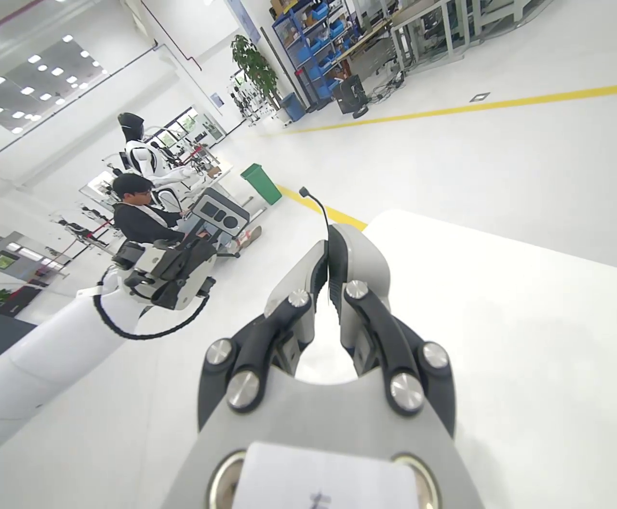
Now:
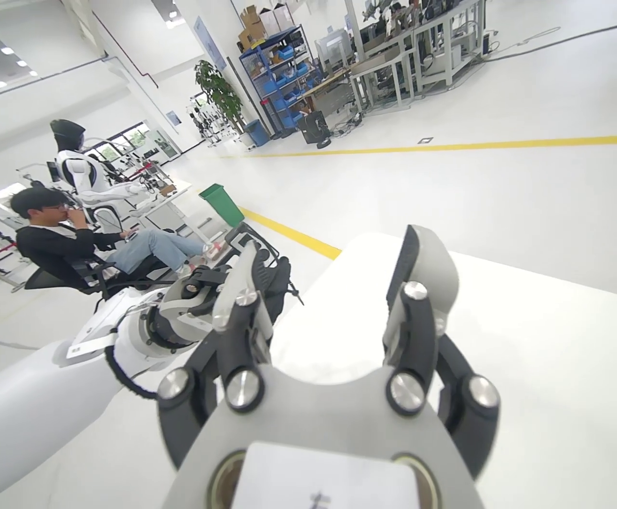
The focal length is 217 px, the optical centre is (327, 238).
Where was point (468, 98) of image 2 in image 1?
[542, 36]
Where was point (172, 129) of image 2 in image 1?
[217, 111]
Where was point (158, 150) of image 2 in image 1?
[206, 133]
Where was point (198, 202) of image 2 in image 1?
[240, 182]
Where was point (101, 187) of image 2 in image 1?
[161, 172]
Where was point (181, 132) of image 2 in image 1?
[224, 114]
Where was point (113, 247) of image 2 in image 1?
[175, 224]
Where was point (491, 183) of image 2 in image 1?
[562, 145]
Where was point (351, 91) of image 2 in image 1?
[392, 47]
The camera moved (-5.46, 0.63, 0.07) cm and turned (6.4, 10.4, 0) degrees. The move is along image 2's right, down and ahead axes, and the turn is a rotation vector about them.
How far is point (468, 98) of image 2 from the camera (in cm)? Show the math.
In image 1: (542, 36)
Lens distortion: small
With the camera's turn undone = (542, 36) rotated by (-6.4, -10.4, 0) degrees = (462, 99)
Parallax in x = 462 − 468 = -6 px, too small to triangulate
Depth by eye ≈ 263.1 cm
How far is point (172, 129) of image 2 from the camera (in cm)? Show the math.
In image 1: (217, 111)
Lens distortion: small
With the camera's turn undone = (217, 111) rotated by (-6.4, -10.4, 0) degrees = (171, 129)
Parallax in x = 171 − 172 = -1 px, too small to triangulate
Depth by eye ≈ 561.1 cm
